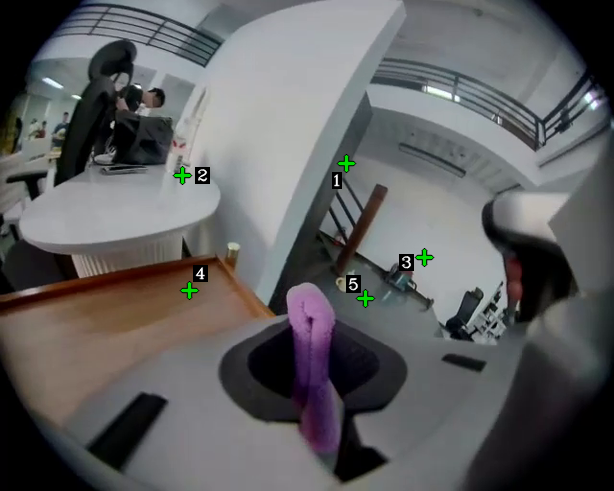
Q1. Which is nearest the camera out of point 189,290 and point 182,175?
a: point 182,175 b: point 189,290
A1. b: point 189,290

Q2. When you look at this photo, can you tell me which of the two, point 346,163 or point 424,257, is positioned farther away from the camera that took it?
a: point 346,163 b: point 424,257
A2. b: point 424,257

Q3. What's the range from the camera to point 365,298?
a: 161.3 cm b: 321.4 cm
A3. a: 161.3 cm

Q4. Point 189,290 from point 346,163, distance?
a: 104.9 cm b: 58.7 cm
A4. b: 58.7 cm

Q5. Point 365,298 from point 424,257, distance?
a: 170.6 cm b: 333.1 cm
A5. a: 170.6 cm

